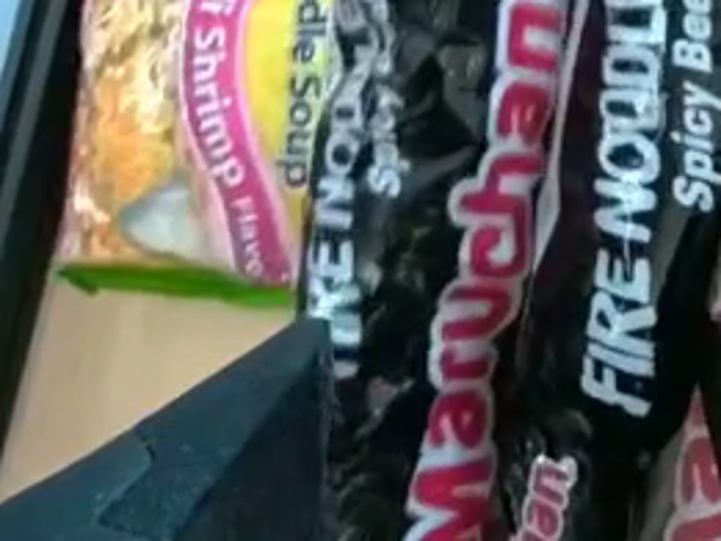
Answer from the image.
Point [473, 78] — depth?
Options: 11 cm | 16 cm
11 cm
I'm checking: point [346, 219] further than 20 cm from the camera?
Options: No | Yes
No
What's the depth of point [225, 285] in this frame?
Options: 24 cm | 12 cm
24 cm
At what distance from the camera does point [128, 269] appear?
Options: 25 cm | 15 cm
25 cm
how far away is point [283, 252] from the camera in this shot
Options: 22 cm | 9 cm | 6 cm | 14 cm
22 cm
how far away is point [128, 269] from point [346, 219]
Options: 31 cm | 136 cm | 15 cm | 65 cm
15 cm
Please compute the straight-line distance between point [225, 285] and point [283, 252].
Options: 3 cm | 6 cm | 1 cm
3 cm
Can you tell how far point [476, 169] is from the camera?
Options: 11 cm | 7 cm
11 cm
